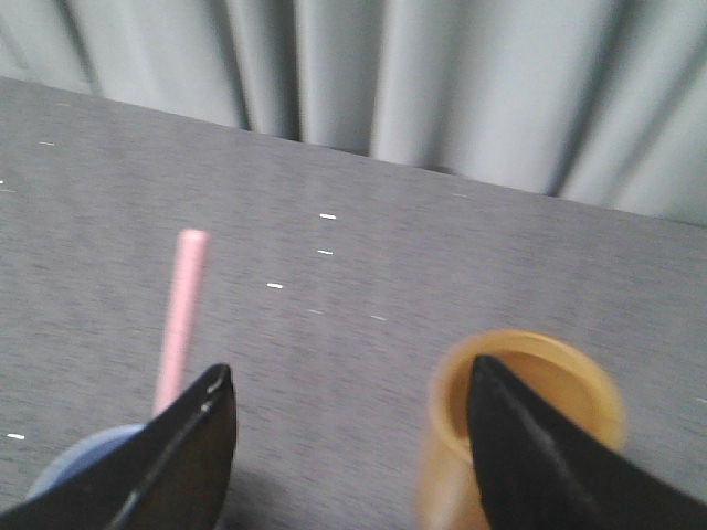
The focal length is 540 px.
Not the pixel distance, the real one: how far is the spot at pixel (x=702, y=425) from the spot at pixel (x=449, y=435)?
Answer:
About 24.5 cm.
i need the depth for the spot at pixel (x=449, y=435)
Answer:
About 23.6 cm.
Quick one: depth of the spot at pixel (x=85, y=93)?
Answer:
About 67.7 cm.
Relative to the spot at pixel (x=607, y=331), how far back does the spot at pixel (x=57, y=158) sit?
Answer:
About 15.9 cm.
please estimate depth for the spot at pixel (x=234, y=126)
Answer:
About 63.0 cm.
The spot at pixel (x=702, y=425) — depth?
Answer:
About 37.5 cm.
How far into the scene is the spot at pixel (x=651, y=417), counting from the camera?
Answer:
About 37.9 cm.
